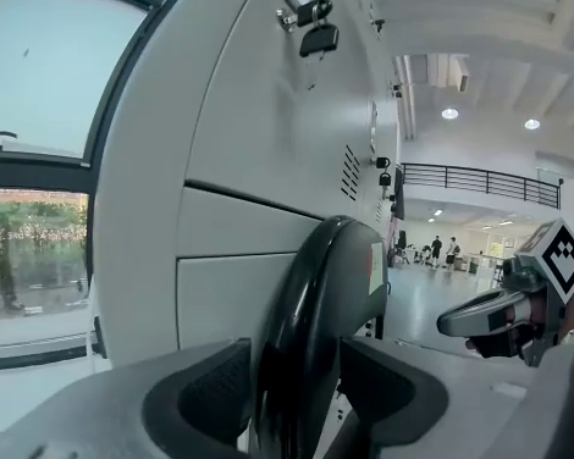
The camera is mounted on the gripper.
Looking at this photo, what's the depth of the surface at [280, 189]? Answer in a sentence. I'd say 11.6cm.
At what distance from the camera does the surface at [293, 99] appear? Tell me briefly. 11.6cm, roughly.
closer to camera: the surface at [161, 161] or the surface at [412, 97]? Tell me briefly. Should be the surface at [161, 161].
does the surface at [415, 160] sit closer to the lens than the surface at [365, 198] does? no
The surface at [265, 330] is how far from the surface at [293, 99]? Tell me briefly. Straight line: 16.4cm.
